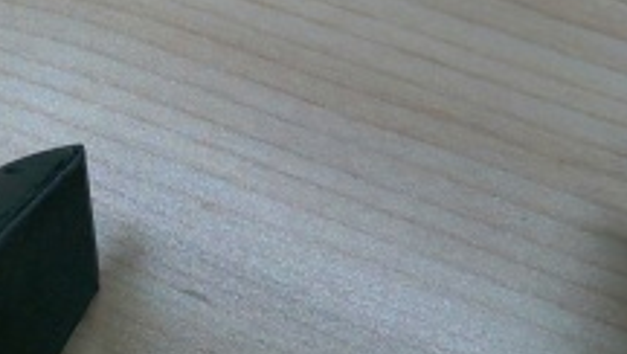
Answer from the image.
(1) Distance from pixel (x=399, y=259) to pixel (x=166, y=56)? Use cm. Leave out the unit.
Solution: 5.7
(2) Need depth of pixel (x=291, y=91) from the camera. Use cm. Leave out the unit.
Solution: 11.4
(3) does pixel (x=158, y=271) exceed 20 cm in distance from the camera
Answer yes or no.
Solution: no
